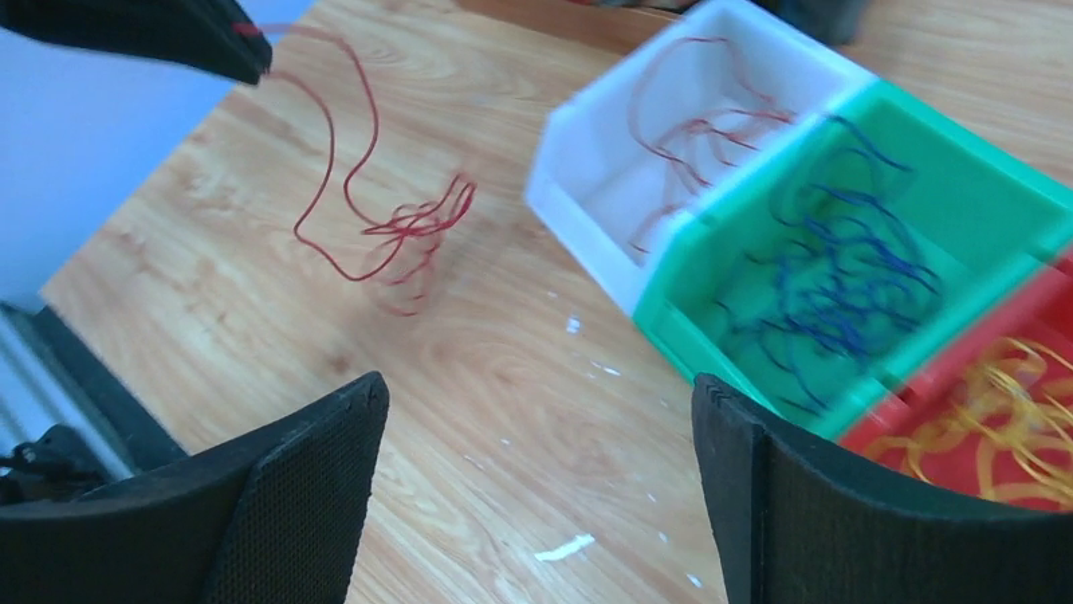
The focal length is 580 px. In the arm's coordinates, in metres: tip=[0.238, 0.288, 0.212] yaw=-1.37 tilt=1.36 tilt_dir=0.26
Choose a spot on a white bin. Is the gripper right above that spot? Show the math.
White bin: at (598, 176)
Spot straight below the gripper: (642, 509)
Error right in the image ~ -0.015 m
Error up in the image ~ 0.221 m
Image right, in the arm's axes = (cos(yaw), sin(yaw)) = (cos(-1.37), sin(-1.37)) = (0.199, -0.980)
Image up, in the arm's axes = (-sin(yaw), cos(yaw)) = (0.980, 0.199)
Move = error right * image right + error up * image up = -0.015 * (0.199, -0.980) + 0.221 * (0.980, 0.199) = (0.214, 0.059) m
Target = tip + move = (0.238, 0.288) + (0.214, 0.059) = (0.452, 0.347) m
Length of the move = sqrt(0.214**2 + 0.059**2) = 0.222 m
Lined up (within 0.02 m)? 0.222 >= 0.02, so no
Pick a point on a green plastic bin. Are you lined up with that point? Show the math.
Green plastic bin: at (993, 219)
Spot straight below the gripper: (642, 509)
Error right in the image ~ 0.190 m
Error up in the image ~ 0.123 m
Image right, in the arm's axes = (cos(yaw), sin(yaw)) = (cos(-1.37), sin(-1.37)) = (0.199, -0.980)
Image up, in the arm's axes = (-sin(yaw), cos(yaw)) = (0.980, 0.199)
Move = error right * image right + error up * image up = 0.190 * (0.199, -0.980) + 0.123 * (0.980, 0.199) = (0.158, -0.162) m
Target = tip + move = (0.238, 0.288) + (0.158, -0.162) = (0.396, 0.126) m
Length of the move = sqrt(0.158**2 + (-0.162)**2) = 0.226 m
Lined up (within 0.02 m)? 0.226 >= 0.02, so no
